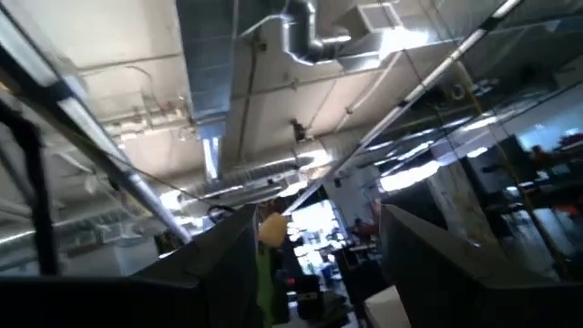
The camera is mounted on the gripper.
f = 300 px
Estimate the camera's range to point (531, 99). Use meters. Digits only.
4.711

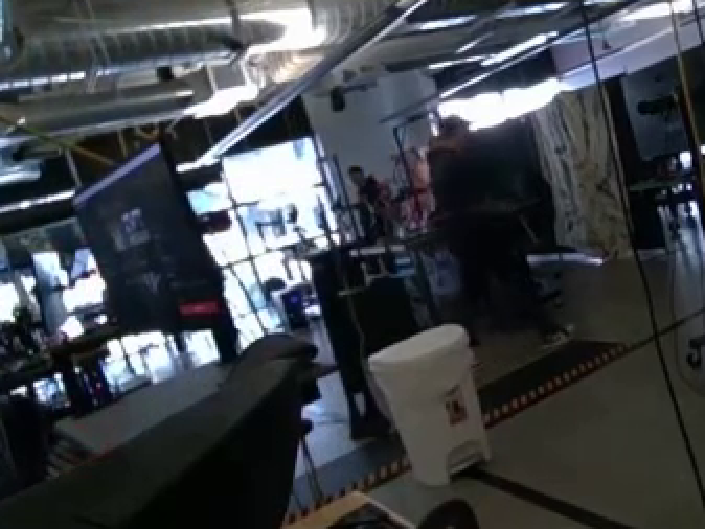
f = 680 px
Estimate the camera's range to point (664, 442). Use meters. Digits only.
2.651

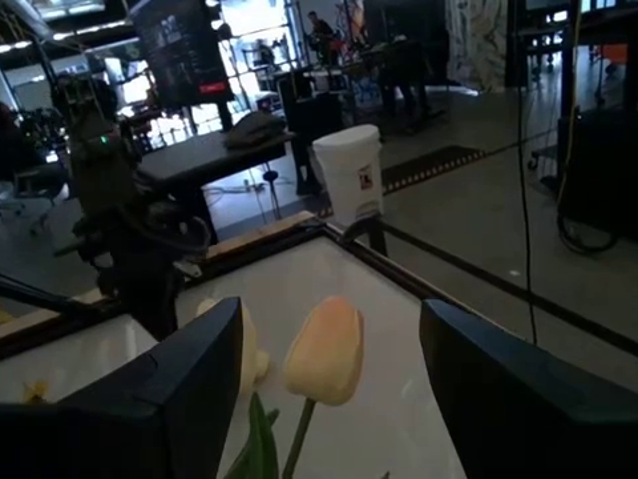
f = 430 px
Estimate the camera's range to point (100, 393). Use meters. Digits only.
0.059

